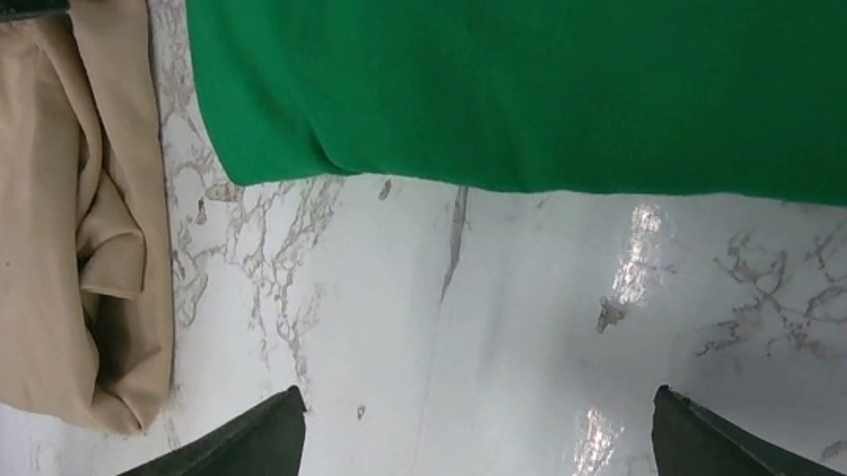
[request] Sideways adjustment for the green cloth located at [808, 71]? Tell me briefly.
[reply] Should be 0.059 m to the right.
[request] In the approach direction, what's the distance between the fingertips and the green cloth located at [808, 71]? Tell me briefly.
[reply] 0.021 m forward.
